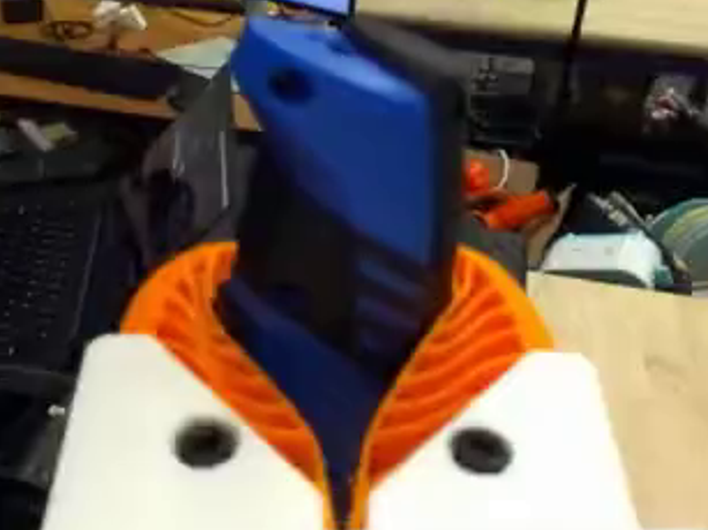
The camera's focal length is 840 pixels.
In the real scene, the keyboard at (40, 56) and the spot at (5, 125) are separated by 1.88 m, point to point.
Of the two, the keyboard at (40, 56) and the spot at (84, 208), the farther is the keyboard at (40, 56).
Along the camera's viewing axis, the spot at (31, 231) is 0.93 m out.
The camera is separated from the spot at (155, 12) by 2.15 m.
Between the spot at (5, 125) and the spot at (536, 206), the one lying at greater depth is the spot at (5, 125).
